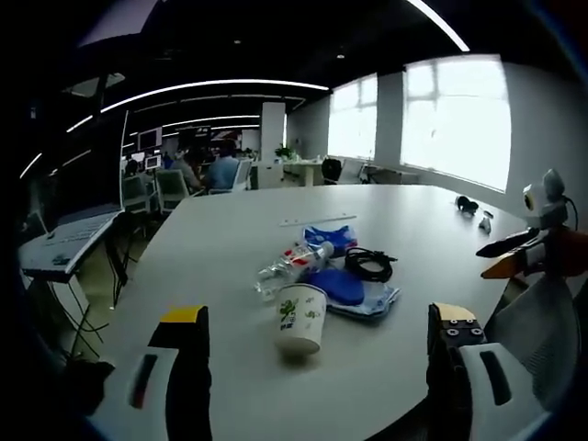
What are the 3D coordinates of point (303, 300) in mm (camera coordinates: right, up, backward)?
(-11, -94, -232)

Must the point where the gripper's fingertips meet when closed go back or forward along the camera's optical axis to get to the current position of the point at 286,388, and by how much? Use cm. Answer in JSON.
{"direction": "forward", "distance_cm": 4.2}

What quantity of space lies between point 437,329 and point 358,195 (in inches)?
40.99

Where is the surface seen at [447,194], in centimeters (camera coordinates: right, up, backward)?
(120.8, 28.3, -141.0)

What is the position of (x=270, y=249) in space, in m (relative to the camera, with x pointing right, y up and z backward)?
(-0.104, -0.058, -0.477)

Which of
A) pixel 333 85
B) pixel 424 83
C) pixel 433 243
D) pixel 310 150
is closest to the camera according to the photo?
pixel 433 243

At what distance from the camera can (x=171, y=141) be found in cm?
447.5

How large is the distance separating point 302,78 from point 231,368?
16.564ft

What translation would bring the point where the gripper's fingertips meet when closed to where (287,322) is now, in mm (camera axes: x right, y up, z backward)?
(-27, -63, -84)

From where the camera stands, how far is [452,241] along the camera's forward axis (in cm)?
54.2

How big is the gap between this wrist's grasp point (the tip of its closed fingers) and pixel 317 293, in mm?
132

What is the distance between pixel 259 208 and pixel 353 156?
11.845 feet

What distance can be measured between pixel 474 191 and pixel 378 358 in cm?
250.2

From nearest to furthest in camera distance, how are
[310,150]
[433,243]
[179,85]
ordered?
1. [433,243]
2. [179,85]
3. [310,150]

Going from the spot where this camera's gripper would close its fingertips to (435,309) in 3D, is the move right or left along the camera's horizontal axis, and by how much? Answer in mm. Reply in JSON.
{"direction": "right", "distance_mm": 74}

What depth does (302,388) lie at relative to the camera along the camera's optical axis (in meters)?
0.168

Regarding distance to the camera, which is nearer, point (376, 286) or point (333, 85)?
point (376, 286)

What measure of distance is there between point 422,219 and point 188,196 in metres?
2.183

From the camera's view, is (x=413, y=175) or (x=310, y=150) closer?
(x=413, y=175)

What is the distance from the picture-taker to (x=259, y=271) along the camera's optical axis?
15.20 inches

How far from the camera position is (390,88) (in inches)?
97.84

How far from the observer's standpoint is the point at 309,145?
5530 millimetres

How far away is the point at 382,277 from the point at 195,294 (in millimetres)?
363

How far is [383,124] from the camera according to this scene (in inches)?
114.37

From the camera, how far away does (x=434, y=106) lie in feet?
6.460

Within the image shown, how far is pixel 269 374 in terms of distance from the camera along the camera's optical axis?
183 mm

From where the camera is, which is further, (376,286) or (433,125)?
(433,125)
